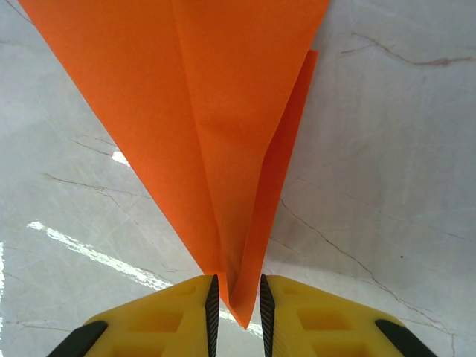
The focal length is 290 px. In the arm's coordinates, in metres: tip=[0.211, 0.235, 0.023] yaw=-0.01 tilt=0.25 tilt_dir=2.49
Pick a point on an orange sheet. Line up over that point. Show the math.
Orange sheet: at (195, 85)
Going straight down, the gripper lands at: (244, 272)
Gap right in the picture ≈ -0.014 m
Gap up in the picture ≈ 0.062 m
Picture right, in the arm's axes = (cos(yaw), sin(yaw)) = (cos(-0.01), sin(-0.01)) = (1.000, -0.010)
Picture up, in the arm's axes = (-sin(yaw), cos(yaw)) = (0.010, 1.000)
Move = gap right × picture right + gap up × picture up = -0.014 × (1.000, -0.010) + 0.062 × (0.010, 1.000) = (-0.013, 0.062) m
New position = tip + move = (0.211, 0.235) + (-0.013, 0.062) = (0.198, 0.297) m
Length of the move = √((-0.013)² + 0.062²) = 0.063 m
Already lined up (within 0.02 m)? 0.063 ≥ 0.02, so no
